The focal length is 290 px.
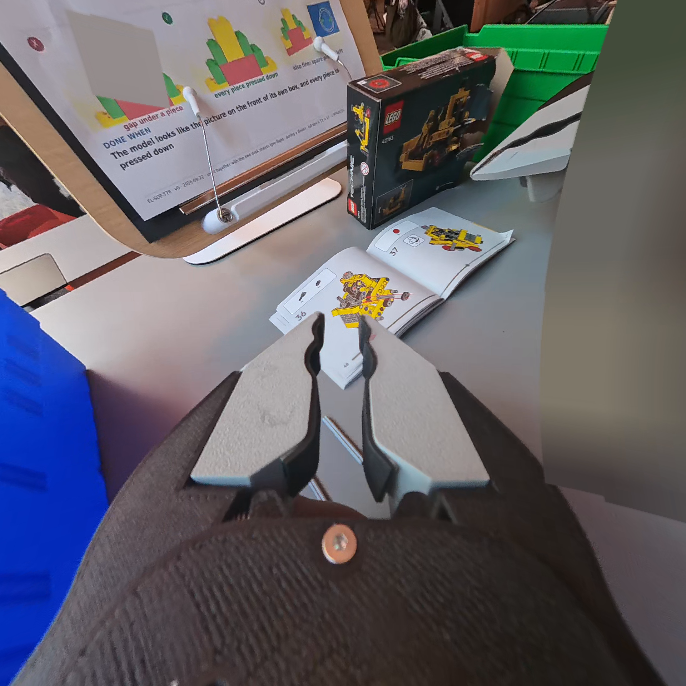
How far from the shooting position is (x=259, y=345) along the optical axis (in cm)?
24.5

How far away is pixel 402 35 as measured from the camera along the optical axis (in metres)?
2.48

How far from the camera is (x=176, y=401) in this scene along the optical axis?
0.22 metres

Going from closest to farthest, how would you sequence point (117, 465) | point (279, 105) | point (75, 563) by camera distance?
point (75, 563), point (117, 465), point (279, 105)

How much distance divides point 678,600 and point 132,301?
433mm

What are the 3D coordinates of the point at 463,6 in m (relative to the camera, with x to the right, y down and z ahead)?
(0.998, -2.780, 2.381)

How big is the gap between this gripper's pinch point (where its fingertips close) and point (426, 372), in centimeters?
6.9

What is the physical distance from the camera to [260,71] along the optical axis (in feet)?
0.82

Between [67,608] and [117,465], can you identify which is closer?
[67,608]

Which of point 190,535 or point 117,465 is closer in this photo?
point 190,535

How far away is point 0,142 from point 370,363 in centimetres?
169.1

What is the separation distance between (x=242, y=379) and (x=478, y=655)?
7.9 centimetres

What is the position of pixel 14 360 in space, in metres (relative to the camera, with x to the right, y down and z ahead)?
(-0.184, 0.010, 0.161)

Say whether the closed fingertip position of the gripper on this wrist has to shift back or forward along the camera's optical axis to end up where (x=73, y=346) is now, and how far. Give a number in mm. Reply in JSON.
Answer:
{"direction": "forward", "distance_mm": 112}

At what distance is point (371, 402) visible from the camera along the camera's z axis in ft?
0.27

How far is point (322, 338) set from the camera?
125 mm

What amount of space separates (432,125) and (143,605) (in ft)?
1.18

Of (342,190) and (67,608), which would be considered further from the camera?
(342,190)

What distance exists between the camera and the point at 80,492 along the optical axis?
0.16 m

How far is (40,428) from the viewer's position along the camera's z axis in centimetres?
15.2

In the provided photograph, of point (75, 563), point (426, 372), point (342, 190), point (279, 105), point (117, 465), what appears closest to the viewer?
point (426, 372)

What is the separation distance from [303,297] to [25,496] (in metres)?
0.20

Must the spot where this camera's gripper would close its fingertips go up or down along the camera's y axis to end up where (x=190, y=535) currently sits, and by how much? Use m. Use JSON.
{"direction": "down", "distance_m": 0.051}

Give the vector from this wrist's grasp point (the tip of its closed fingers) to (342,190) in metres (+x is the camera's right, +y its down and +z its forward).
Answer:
(0.000, -0.192, 0.239)

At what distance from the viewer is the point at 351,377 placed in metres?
0.21

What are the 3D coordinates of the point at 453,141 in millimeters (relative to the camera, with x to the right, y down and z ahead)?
(119, -216, 309)

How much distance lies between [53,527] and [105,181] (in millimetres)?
210
